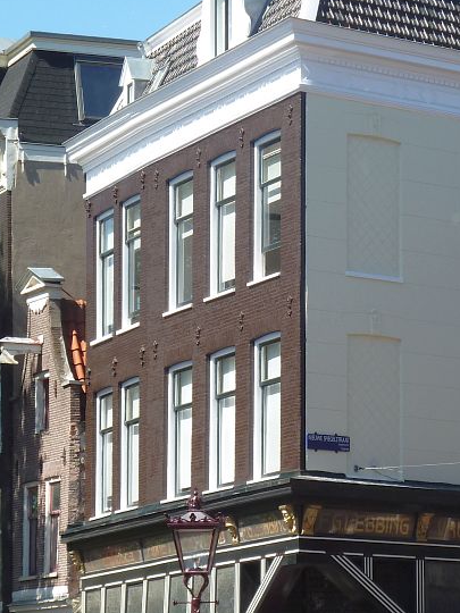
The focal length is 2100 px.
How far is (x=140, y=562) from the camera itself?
120ft

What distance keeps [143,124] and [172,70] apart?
1.29 m

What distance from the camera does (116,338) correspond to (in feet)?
126

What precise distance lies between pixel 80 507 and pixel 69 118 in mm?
9986

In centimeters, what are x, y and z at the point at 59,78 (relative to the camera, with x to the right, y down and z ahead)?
(-376, -502, 4674)

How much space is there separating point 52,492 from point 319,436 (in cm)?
1106

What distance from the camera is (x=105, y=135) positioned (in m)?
38.9

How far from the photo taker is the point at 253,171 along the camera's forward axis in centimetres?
3413

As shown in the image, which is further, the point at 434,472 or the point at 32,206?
the point at 32,206

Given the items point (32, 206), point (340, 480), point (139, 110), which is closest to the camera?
point (340, 480)

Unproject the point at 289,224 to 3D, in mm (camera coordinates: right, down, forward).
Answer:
(922, -1284, 32869)

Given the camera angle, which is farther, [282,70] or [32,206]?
[32,206]

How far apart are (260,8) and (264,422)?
720cm

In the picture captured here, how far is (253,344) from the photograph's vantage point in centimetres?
3378

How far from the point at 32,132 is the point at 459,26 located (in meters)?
13.2

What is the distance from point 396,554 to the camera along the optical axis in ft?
106

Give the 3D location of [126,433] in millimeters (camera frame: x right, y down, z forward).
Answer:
(-1867, 2286, 37956)

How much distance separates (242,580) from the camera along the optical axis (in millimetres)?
32838

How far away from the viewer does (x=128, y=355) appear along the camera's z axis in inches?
1488

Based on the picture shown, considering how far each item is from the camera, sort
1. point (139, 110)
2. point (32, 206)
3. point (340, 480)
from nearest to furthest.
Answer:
point (340, 480) < point (139, 110) < point (32, 206)

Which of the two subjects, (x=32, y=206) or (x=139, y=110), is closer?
(x=139, y=110)

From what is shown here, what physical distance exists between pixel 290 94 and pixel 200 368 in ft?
16.6

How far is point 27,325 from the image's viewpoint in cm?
4373
